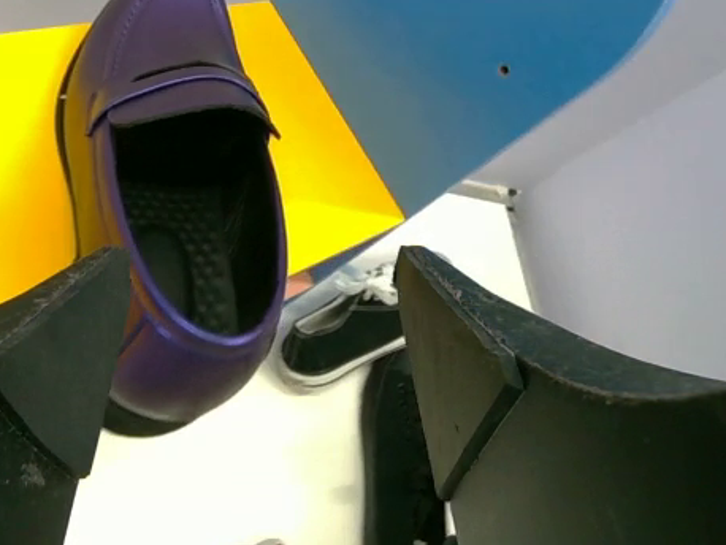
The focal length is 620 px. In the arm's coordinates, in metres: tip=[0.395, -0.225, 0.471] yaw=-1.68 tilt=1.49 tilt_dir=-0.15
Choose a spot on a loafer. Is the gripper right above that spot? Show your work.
Loafer: at (164, 125)
Spot straight below the gripper: (128, 394)
Offset right in the picture ≈ -0.004 m
Offset up in the picture ≈ 0.122 m
Picture right, in the arm's axes = (cos(yaw), sin(yaw)) = (cos(-1.68), sin(-1.68)) = (-0.109, -0.994)
Picture up, in the arm's axes = (-sin(yaw), cos(yaw)) = (0.994, -0.109)
Move = offset right * picture right + offset up * picture up = -0.004 * (-0.109, -0.994) + 0.122 * (0.994, -0.109) = (0.122, -0.009) m
New position = tip + move = (0.395, -0.225) + (0.122, -0.009) = (0.517, -0.234) m
Length of the move = sqrt(0.122^2 + (-0.009)^2) = 0.122 m
Lined up (within 0.02 m)? 0.122 >= 0.02, so no
